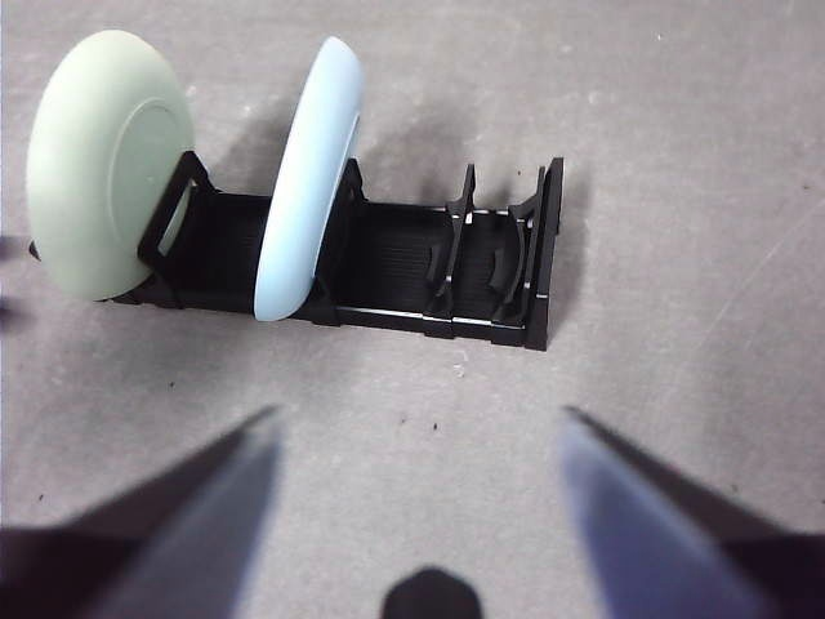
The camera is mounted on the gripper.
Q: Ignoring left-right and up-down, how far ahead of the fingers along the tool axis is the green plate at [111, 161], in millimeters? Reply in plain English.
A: Along the tool axis, the green plate at [111, 161] sits beyond the tool tip by 275 millimeters.
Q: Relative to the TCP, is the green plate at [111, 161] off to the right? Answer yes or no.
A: No
